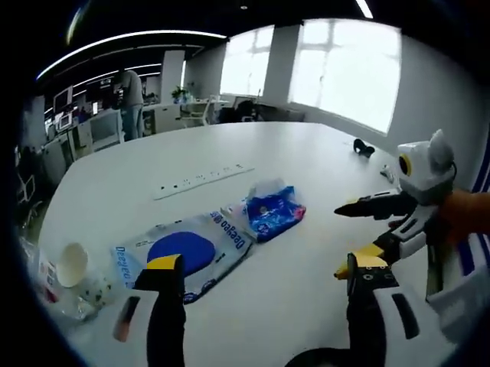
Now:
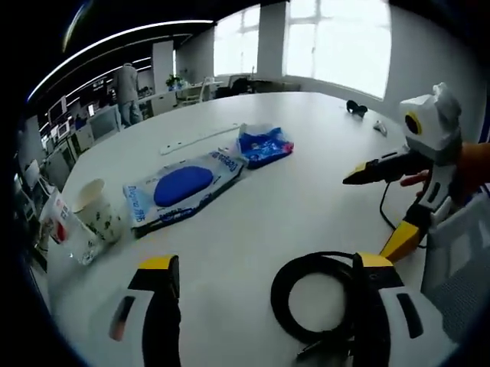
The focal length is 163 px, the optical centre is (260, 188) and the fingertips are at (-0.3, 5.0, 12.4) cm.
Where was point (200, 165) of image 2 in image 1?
[200, 232]
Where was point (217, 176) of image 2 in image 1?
[220, 252]
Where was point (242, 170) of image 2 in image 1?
[250, 248]
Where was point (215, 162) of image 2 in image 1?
[217, 230]
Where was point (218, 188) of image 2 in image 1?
[222, 272]
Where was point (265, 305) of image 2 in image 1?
out of view
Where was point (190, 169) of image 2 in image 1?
[187, 236]
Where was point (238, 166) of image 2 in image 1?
[246, 243]
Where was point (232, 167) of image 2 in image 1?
[238, 242]
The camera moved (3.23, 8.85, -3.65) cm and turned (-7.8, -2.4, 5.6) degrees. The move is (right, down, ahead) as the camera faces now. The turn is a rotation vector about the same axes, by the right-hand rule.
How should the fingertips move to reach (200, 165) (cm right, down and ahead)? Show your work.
Match in image 1: (200, 232)
Lens distortion: too large to triangulate
Depth ≈ 29.2 cm
Right of the camera ≈ -11.4 cm
Down from the camera ≈ -4.4 cm
Offset = (right, down, depth) - fingertips = (-11.4, -4.4, 29.2) - (-0.3, 5.0, 12.4) = (-11.1, -9.4, 16.8) cm
Between the fingers? no
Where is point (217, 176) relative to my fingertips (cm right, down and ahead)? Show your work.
Match in image 1: (220, 252)
Lens distortion: too large to triangulate
Depth ≈ 27.3 cm
Right of the camera ≈ -7.6 cm
Down from the camera ≈ -2.1 cm
Offset = (right, down, depth) - fingertips = (-7.6, -2.1, 27.3) - (-0.3, 5.0, 12.4) = (-7.3, -7.1, 14.9) cm
Between the fingers? no
